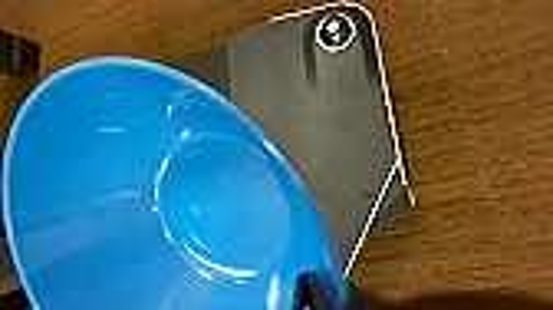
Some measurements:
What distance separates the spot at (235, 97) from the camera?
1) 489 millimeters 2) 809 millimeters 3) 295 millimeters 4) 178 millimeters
1
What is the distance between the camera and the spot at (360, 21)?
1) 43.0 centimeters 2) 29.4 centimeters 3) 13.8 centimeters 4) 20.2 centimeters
1
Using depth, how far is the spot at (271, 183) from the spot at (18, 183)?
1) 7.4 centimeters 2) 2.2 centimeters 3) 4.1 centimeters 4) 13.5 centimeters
4
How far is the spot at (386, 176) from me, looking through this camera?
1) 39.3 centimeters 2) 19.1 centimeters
1
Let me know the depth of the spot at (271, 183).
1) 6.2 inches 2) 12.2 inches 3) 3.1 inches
1
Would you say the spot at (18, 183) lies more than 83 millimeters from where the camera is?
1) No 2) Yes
2
